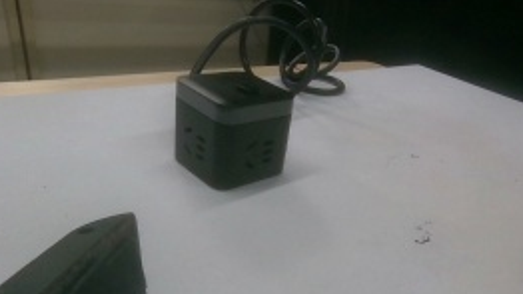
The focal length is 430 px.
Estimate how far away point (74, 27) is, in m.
1.344
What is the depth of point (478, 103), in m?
0.563
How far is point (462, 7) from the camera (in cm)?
86.7
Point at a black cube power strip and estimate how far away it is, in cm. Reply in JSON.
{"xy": [232, 107], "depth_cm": 24.9}
